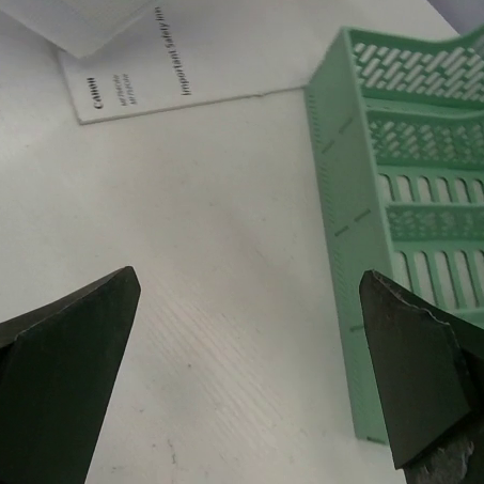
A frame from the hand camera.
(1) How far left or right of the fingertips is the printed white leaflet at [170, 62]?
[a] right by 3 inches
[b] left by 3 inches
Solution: b
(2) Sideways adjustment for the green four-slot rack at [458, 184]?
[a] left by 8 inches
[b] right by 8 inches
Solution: b
